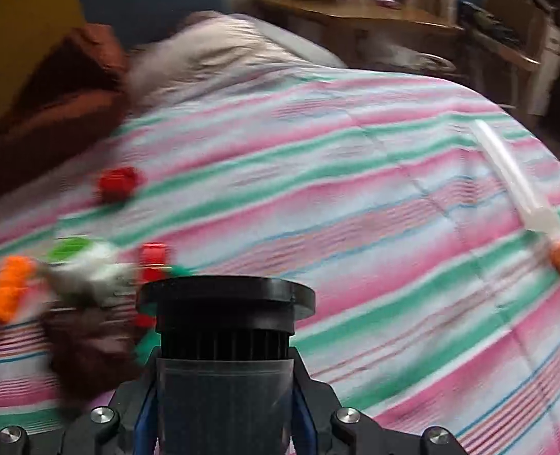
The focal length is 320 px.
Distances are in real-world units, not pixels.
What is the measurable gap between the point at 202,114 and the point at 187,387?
0.347 m

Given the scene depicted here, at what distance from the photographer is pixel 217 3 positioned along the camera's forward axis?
27.77 inches

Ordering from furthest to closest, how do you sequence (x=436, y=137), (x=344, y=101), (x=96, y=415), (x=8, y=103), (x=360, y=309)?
(x=8, y=103) → (x=344, y=101) → (x=436, y=137) → (x=360, y=309) → (x=96, y=415)

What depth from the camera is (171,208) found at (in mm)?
260

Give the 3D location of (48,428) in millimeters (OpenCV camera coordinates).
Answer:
(-148, 130, 133)

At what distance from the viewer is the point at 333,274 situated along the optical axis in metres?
0.217

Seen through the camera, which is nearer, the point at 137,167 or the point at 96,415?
the point at 96,415

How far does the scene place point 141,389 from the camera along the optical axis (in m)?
0.081

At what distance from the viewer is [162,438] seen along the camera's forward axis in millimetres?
76

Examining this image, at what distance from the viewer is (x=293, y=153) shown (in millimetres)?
304

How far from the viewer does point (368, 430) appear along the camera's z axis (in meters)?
0.070

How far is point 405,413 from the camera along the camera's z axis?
0.498 feet

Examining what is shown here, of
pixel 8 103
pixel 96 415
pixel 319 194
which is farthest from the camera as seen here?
pixel 8 103

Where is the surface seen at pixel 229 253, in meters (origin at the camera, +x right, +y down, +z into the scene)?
(-0.037, 0.019, 0.230)

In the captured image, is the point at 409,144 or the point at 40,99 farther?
the point at 40,99

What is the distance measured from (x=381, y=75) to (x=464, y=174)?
0.234 meters

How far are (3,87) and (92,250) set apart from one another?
0.823 metres

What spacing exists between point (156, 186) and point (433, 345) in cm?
26.4

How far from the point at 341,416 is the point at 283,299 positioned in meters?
0.037

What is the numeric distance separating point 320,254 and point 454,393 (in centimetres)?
13.6

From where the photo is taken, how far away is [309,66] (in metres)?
0.437

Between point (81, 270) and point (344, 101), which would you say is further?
point (344, 101)

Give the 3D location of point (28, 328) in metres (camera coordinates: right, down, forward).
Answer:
(-0.197, 0.076, 0.182)
